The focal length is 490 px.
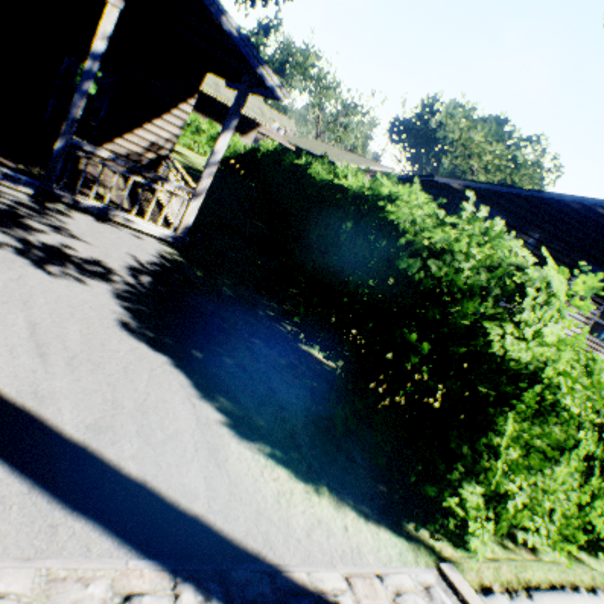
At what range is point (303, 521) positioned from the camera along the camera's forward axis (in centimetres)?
415

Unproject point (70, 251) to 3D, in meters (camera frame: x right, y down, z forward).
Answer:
(-3.32, -0.73, 7.14)

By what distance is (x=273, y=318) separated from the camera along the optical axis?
8.78 metres

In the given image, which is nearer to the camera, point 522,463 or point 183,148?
point 522,463

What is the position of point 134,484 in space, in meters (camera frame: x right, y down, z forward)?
(-1.23, 1.34, 3.64)

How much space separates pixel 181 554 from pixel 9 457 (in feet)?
4.36

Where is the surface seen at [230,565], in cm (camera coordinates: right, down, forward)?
(-48, 179, 336)

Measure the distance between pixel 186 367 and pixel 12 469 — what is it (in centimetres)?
245

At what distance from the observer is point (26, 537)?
2.89 m

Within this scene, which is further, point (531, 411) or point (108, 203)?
point (108, 203)

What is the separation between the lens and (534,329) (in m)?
4.54

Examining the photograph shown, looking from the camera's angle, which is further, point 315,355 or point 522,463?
point 315,355

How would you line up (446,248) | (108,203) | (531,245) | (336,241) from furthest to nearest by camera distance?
(531,245) → (108,203) → (336,241) → (446,248)

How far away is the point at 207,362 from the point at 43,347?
1863 mm

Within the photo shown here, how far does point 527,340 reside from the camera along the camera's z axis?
470cm

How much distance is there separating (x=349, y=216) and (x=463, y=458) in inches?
179

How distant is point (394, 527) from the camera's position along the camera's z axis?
15.4 feet

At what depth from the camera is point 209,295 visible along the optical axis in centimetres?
826

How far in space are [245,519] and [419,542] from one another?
1.86 meters

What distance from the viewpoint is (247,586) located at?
3.27 m

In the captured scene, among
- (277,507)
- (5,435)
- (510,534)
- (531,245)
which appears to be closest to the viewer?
(5,435)

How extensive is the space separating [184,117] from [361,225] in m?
8.49

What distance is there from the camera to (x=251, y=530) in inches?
149
